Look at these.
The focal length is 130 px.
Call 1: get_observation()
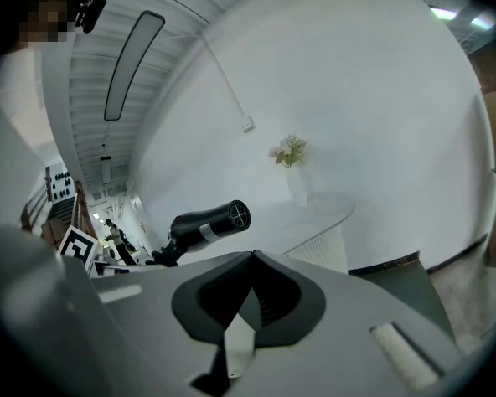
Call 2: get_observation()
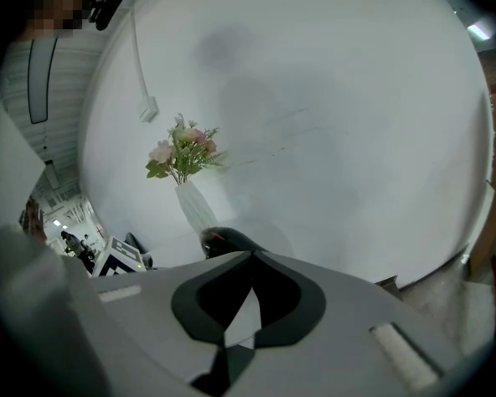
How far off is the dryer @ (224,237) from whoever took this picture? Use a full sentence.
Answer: From where the picture was taken, the dryer @ (224,237) is about 26.7 centimeters away.
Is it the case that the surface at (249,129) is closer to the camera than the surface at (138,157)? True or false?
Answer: true
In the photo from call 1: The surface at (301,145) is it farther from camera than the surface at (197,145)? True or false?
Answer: false
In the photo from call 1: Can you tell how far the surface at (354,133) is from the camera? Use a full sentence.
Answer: The depth of the surface at (354,133) is 50.7 centimeters.
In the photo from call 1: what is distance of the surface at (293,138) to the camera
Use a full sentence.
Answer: Along the camera's viewing axis, the surface at (293,138) is 56.0 centimeters out.
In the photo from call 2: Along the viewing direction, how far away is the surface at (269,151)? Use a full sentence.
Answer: Measured from the camera, the surface at (269,151) is 36.9 centimeters away.
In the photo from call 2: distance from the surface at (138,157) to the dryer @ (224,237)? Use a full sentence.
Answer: Measured in 3D, the distance from the surface at (138,157) to the dryer @ (224,237) is 69.8 centimeters.
